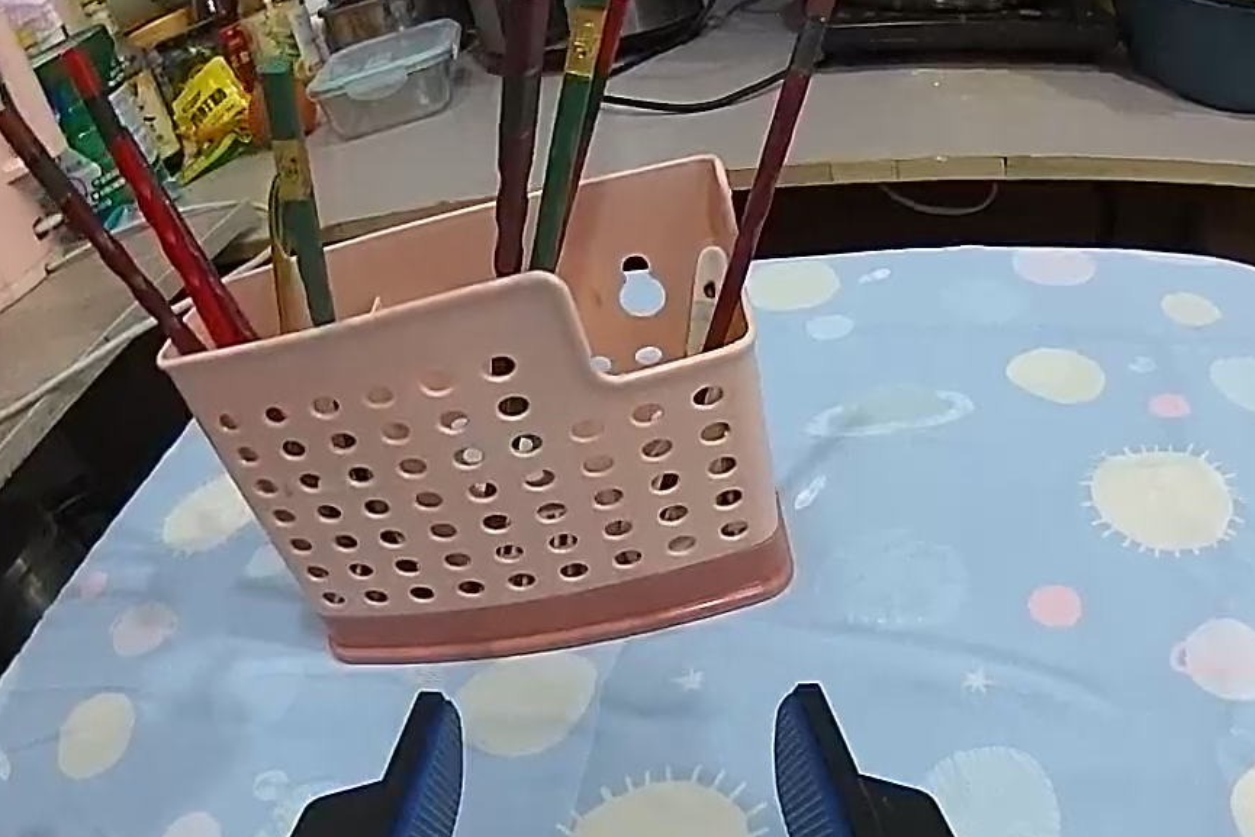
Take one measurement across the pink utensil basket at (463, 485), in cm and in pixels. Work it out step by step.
Actual size ≈ 15.9 cm
Opposite edges: (431, 220), (534, 650)
Size in the image = sqrt((534 - 431)^2 + (650 - 220)^2) = 442 px
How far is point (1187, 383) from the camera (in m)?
0.360
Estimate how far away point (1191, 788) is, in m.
0.222
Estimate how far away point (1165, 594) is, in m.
0.278
